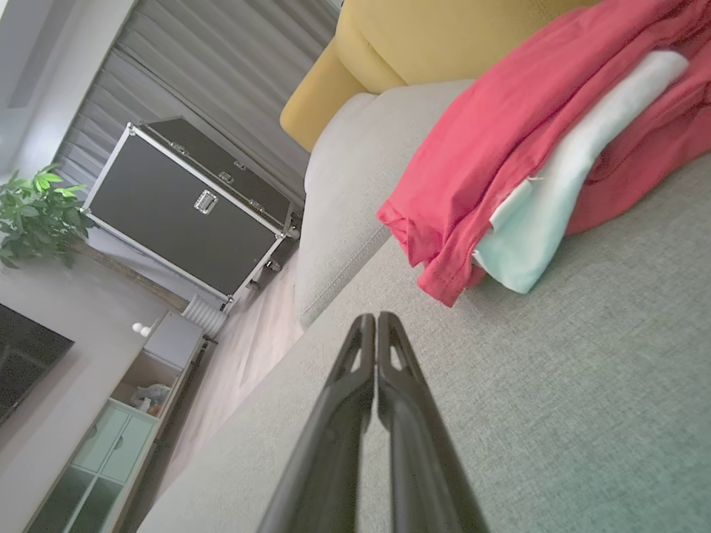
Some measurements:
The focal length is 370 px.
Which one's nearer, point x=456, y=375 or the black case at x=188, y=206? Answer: I'd say point x=456, y=375.
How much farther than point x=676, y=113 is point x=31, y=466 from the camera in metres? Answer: I'd say 1.7 m.
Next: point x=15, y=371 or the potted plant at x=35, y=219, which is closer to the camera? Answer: Looks like point x=15, y=371.
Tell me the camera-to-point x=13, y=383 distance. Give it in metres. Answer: Roughly 2.1 m from the viewpoint.
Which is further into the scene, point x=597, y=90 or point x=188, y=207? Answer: Probably point x=188, y=207.
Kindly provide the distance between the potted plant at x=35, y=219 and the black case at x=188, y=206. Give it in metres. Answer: roughly 1.2 m
